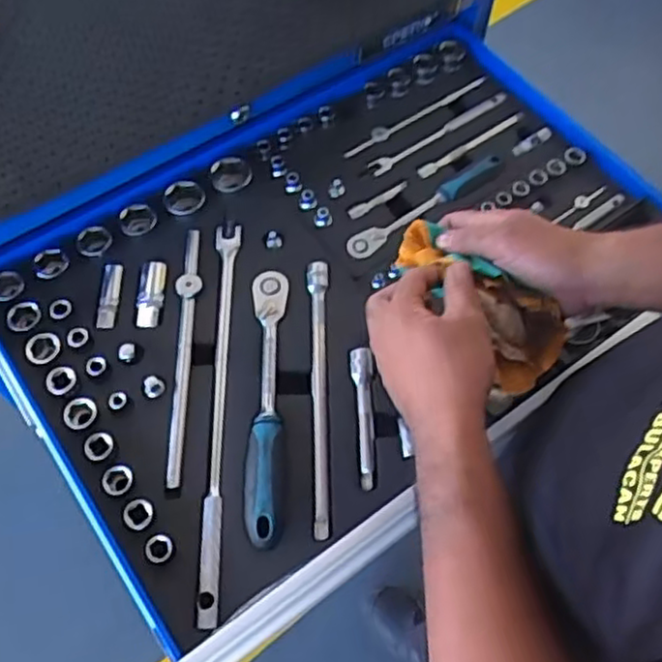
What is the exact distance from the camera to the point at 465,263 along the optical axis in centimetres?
51.3

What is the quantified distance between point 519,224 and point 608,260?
68 mm

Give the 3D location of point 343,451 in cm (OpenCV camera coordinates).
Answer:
(1.0, 10.0, 57.9)

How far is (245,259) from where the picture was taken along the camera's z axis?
2.166 ft

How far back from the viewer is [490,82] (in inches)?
32.01

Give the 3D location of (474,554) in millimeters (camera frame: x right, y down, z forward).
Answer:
(81, 126, 393)

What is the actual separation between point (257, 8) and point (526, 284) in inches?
16.73

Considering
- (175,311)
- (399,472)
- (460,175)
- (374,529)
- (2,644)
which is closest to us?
(374,529)

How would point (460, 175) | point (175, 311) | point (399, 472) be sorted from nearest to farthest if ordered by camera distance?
point (399, 472) → point (175, 311) → point (460, 175)

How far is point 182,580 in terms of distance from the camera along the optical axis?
515 mm

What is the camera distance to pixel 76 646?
1.540 metres

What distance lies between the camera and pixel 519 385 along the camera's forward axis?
1.759ft

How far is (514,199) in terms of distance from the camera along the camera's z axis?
711 millimetres

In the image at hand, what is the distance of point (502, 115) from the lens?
2.575ft

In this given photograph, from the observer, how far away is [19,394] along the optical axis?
1.885 ft

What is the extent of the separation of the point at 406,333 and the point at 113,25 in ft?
1.523

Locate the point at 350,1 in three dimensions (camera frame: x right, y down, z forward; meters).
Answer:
(0.021, -0.343, 0.726)

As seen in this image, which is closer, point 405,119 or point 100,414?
point 100,414

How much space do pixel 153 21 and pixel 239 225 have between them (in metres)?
0.226

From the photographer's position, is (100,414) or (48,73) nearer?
(100,414)

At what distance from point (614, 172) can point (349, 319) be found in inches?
13.47

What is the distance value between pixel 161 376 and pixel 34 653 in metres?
1.238

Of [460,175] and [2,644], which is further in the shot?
[2,644]
